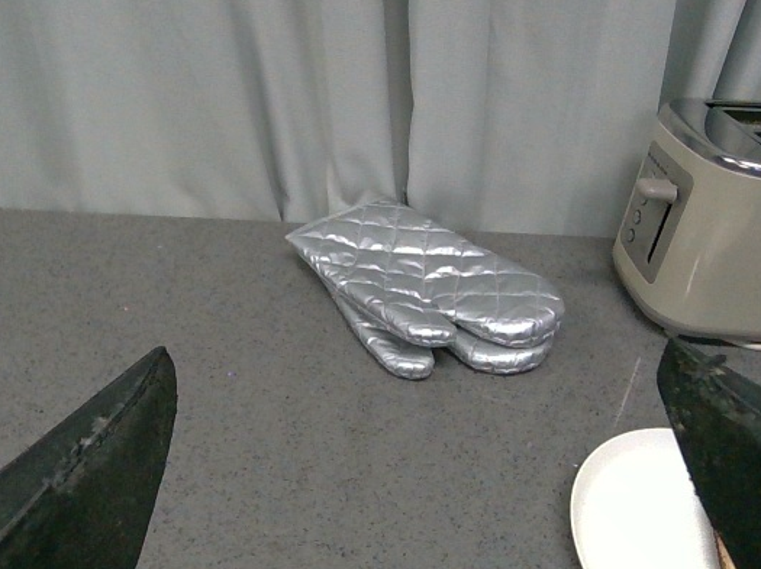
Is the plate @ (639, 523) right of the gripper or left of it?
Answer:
The answer is right.
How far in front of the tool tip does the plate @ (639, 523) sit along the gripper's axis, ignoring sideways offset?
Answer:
Roughly 160 millimetres ahead of the tips.
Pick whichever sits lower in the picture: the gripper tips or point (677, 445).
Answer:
In the picture, point (677, 445) appears lower than the gripper tips.
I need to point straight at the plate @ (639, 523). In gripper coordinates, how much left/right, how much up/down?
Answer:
It's 178 millimetres right and 276 millimetres down.
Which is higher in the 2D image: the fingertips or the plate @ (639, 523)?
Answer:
In the 2D image, the fingertips appear higher than the plate @ (639, 523).
